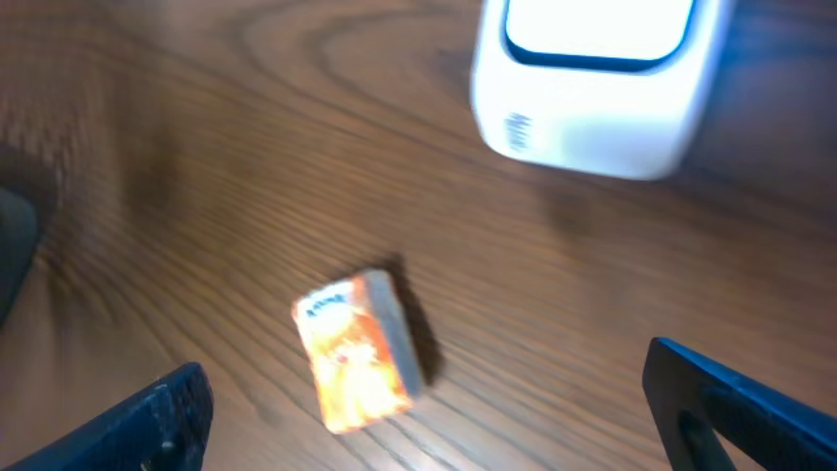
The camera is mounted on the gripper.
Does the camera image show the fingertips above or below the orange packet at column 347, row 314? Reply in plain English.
The fingertips appear below the orange packet at column 347, row 314 in the camera image.
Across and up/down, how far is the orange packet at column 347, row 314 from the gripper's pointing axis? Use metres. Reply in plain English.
The sideways and vertical offset from the gripper's axis to the orange packet at column 347, row 314 is 0.036m left and 0.061m down.
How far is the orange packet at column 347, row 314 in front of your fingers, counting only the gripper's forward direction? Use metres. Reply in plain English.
The remaining forward travel before the fingers are even with the orange packet is 0.115m.
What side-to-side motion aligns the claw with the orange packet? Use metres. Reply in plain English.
Seen from the wrist camera, the orange packet is offset from the fingertips by 0.036m left.
